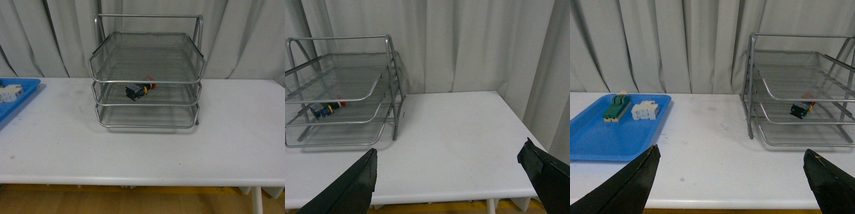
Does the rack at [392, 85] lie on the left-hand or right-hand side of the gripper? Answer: left
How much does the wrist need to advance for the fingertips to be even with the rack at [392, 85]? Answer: 405 mm
